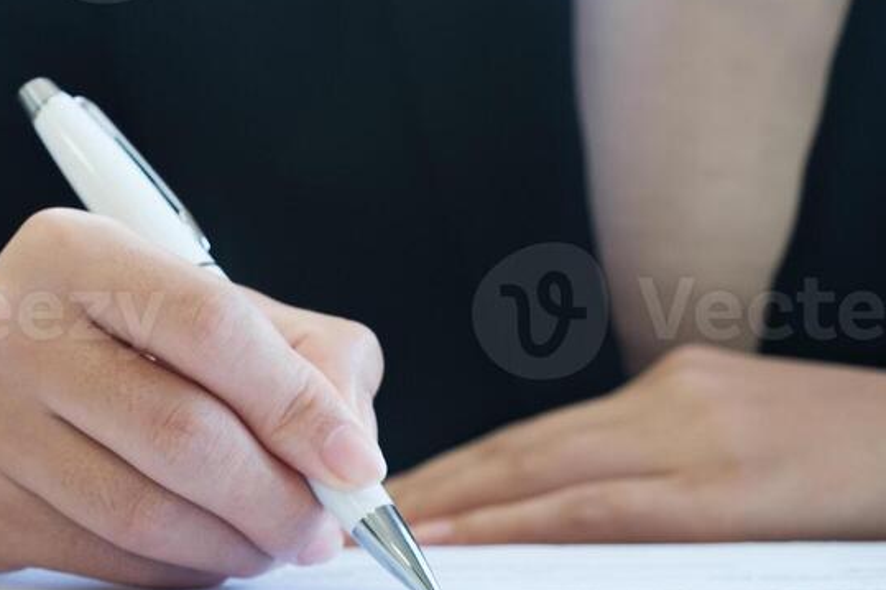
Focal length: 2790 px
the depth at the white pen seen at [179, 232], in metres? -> Approx. 0.476 metres.
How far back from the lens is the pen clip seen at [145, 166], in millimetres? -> Approx. 479 millimetres.
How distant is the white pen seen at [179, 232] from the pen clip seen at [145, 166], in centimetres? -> Approx. 1.3 centimetres.
